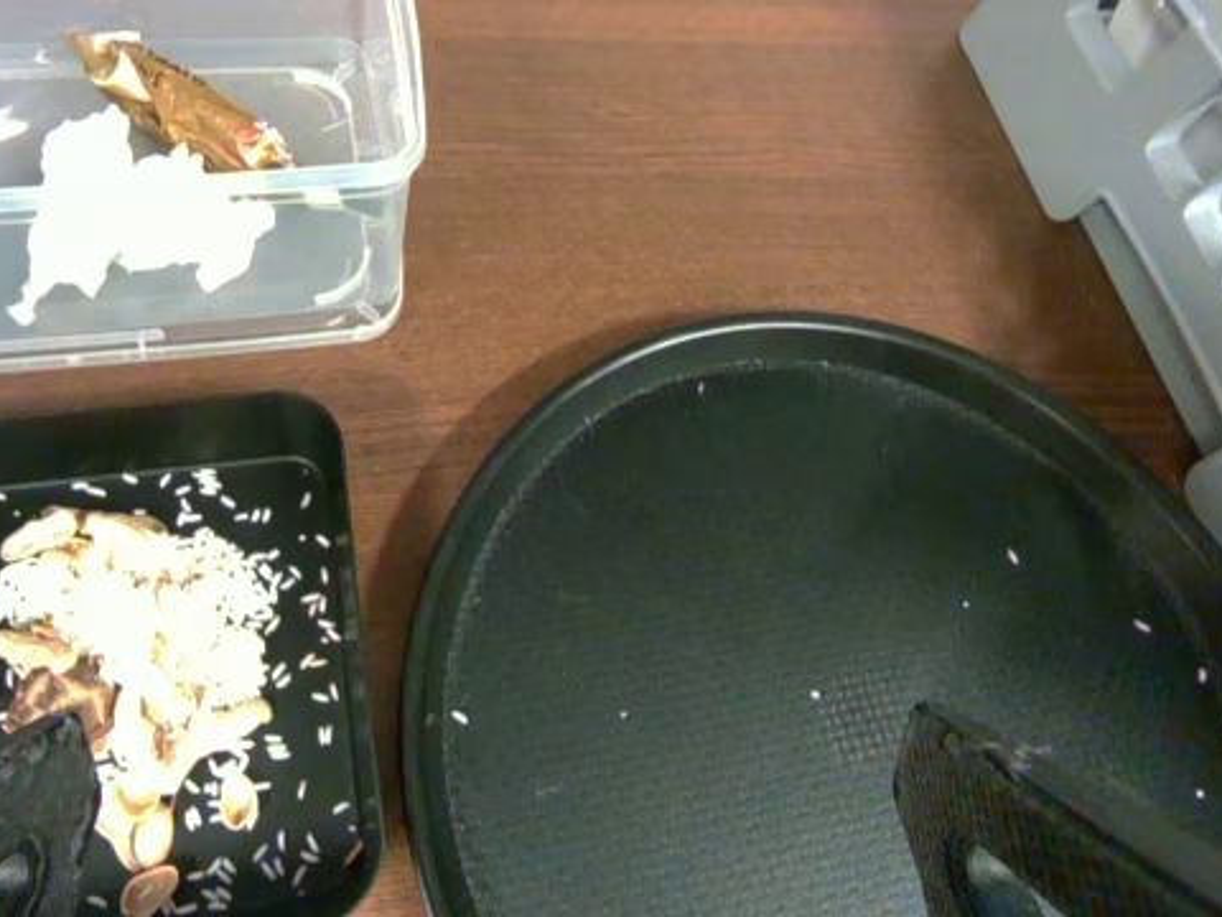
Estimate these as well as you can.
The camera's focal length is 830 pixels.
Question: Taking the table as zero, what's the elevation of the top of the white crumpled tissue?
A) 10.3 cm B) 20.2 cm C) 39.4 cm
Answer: A

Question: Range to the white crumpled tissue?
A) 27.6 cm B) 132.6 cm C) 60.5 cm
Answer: A

